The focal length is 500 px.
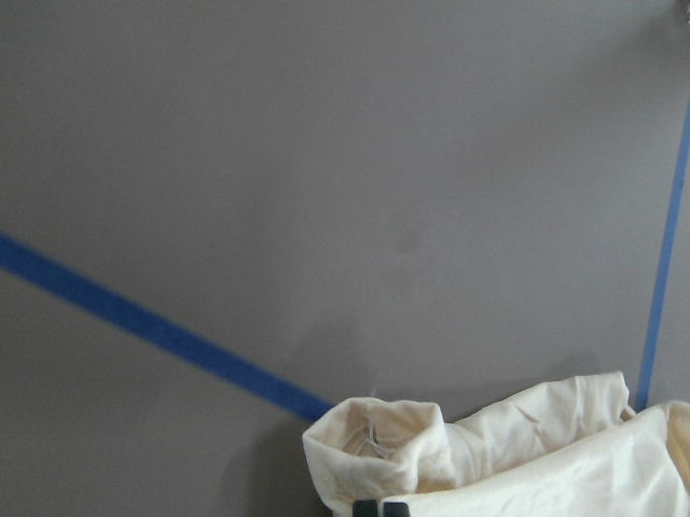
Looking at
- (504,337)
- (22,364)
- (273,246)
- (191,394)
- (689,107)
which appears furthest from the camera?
(689,107)

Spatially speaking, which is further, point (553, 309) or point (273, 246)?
point (553, 309)

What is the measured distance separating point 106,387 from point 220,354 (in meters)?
0.041

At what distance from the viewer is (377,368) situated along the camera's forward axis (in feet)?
0.721

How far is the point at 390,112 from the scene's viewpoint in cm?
25.3

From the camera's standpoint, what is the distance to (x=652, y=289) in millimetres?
313

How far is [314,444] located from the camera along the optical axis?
0.182 metres

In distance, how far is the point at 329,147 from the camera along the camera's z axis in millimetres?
233

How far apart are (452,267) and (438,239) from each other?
0.051 ft

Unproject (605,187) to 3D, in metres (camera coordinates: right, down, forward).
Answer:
(0.163, -0.046, 0.314)

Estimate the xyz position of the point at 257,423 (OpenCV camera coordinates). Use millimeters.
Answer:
(-34, 63, 195)

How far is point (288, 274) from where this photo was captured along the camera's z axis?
0.213m

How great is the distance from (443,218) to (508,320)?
62 millimetres

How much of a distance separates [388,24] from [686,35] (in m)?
0.281

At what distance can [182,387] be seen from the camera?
0.186 meters

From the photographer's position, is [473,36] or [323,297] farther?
[473,36]

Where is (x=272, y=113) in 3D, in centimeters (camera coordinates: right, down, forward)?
(-3.3, -6.6, 22.4)

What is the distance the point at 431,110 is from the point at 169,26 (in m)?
0.132

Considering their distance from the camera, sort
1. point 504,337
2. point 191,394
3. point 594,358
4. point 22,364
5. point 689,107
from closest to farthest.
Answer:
point 22,364, point 191,394, point 504,337, point 594,358, point 689,107

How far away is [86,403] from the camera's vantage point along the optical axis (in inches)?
6.78

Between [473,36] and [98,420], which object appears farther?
[473,36]

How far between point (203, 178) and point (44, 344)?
0.084 meters

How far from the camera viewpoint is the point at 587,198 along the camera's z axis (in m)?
0.304
